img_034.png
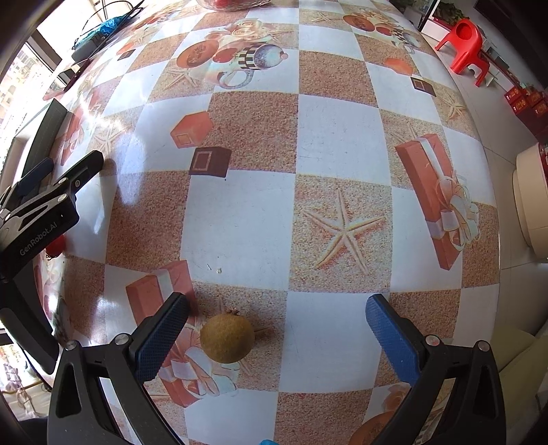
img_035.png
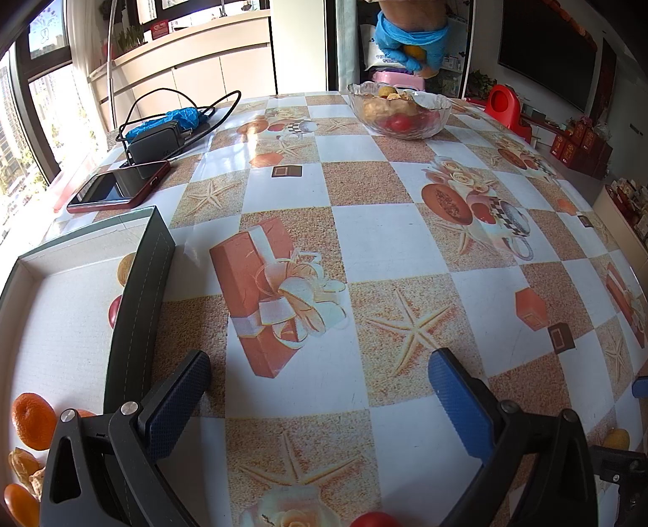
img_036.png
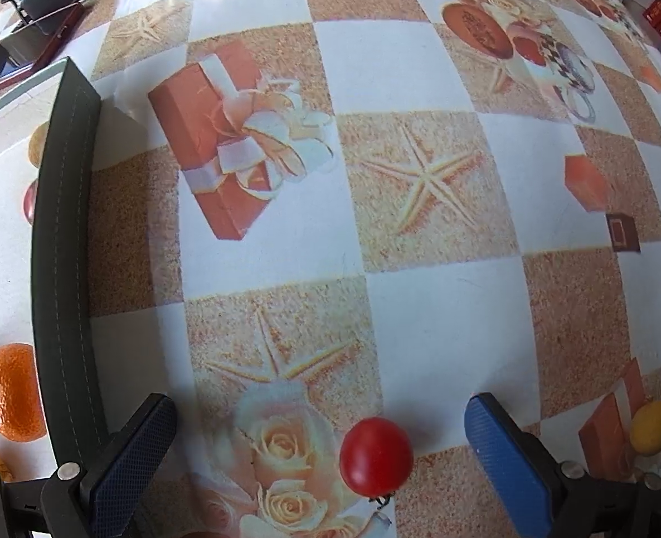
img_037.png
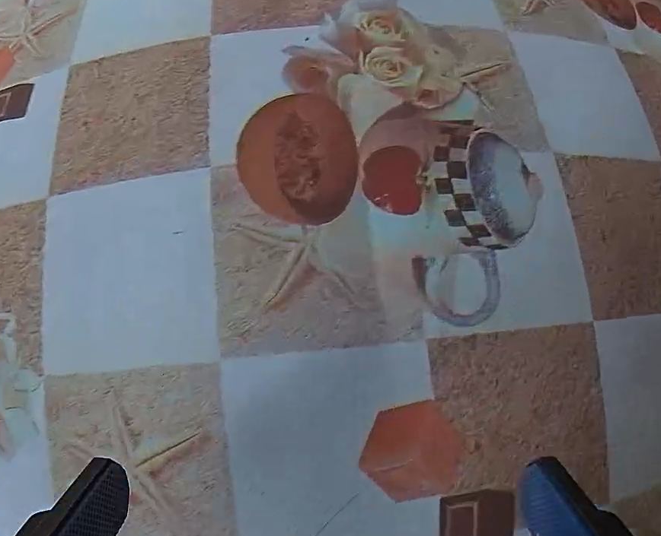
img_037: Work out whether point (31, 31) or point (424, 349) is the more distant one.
Point (31, 31) is the more distant one.
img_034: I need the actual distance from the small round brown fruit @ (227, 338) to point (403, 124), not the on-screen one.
approx 210 millimeters
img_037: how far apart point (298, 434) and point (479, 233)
Just about 104 millimeters.
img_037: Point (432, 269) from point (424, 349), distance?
Looks like 31 millimeters.
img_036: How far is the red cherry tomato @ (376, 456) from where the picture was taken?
Around 83 millimeters.
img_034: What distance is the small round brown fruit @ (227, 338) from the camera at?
About 100 millimeters from the camera.
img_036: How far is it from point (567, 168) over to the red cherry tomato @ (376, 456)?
I get 144 millimeters.
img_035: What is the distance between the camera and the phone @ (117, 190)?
That's 200 millimeters.
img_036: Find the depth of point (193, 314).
I'd estimate 106 millimeters.
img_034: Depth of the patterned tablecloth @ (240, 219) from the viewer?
134 millimeters.
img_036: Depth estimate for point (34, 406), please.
74 millimeters or so.
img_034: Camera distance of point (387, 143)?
I'd estimate 141 millimeters.
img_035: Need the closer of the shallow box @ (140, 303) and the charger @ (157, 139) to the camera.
Pretty sure it's the shallow box.
